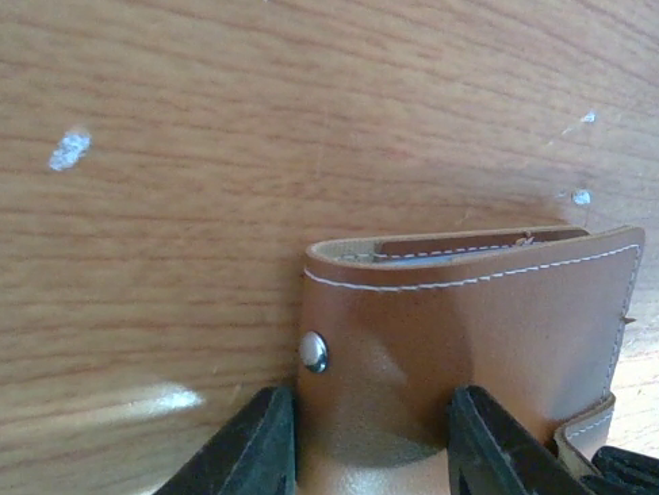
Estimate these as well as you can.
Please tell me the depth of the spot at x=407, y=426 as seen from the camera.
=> Approximately 8.9 centimeters.
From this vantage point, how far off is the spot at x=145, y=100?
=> Looks like 7.1 centimeters.
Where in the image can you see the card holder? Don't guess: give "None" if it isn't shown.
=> x=502, y=306
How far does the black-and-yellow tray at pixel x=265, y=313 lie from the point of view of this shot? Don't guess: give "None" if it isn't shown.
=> None
